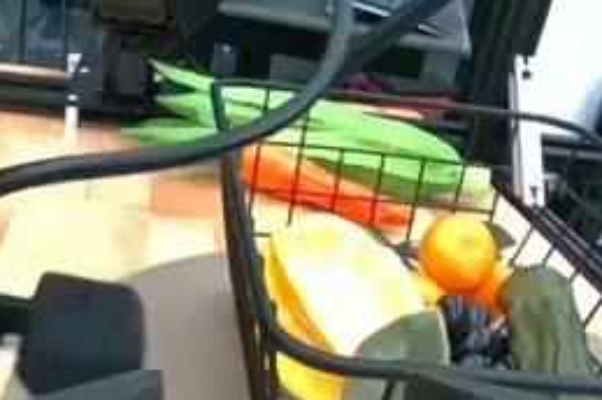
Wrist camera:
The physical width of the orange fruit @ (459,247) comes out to 1.7 inches.
